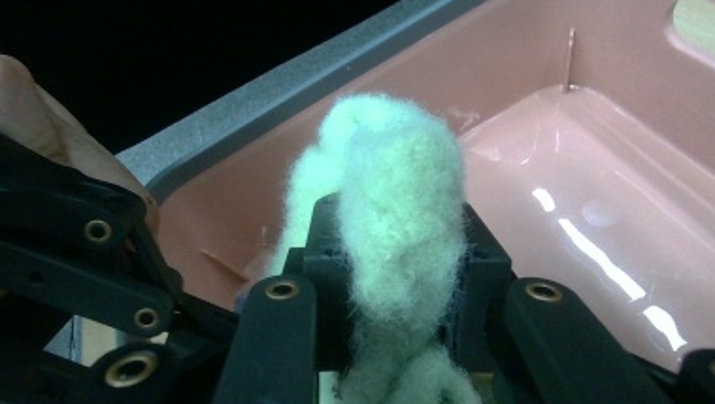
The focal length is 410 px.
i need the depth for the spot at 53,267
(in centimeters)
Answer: That's 8.4 centimeters.
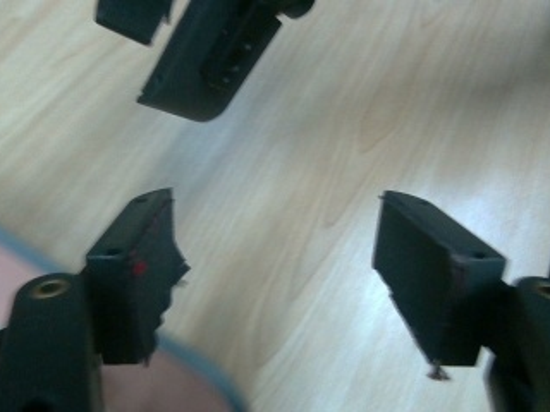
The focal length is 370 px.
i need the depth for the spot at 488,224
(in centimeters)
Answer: That's 23.9 centimeters.
